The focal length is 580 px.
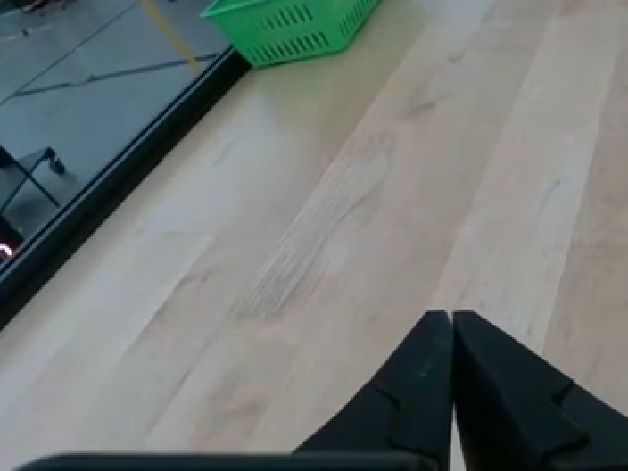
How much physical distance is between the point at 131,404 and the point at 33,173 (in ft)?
10.025

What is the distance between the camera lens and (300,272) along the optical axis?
10.35 inches

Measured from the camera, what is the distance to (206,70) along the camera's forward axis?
47.1 centimetres

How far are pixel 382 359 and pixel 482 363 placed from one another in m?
0.128

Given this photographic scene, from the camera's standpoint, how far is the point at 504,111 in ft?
0.922

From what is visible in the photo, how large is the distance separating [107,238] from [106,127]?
294.1 cm

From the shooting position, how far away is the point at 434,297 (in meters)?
0.215

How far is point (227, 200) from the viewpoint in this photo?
1.116 feet

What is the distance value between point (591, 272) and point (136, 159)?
32.0 centimetres

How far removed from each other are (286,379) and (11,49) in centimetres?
566.3

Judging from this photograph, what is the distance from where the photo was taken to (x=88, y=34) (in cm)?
481.3

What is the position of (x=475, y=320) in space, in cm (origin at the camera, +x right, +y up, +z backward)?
(2.9, -1.5, -9.9)

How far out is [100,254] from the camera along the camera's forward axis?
0.361m

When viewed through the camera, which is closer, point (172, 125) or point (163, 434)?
point (163, 434)

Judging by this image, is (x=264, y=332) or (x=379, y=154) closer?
(x=264, y=332)

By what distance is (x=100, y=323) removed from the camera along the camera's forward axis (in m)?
0.307

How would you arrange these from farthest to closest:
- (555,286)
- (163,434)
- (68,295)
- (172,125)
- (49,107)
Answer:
1. (49,107)
2. (172,125)
3. (68,295)
4. (163,434)
5. (555,286)

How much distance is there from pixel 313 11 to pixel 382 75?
0.078 metres

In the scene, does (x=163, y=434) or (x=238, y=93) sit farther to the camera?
(x=238, y=93)

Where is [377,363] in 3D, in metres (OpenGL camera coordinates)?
(0.023, -0.045, -0.205)

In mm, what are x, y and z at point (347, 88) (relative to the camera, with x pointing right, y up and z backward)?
(23, 97, -380)

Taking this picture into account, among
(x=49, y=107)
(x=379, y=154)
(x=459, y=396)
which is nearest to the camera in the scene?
(x=459, y=396)

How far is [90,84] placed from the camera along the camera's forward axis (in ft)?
12.530
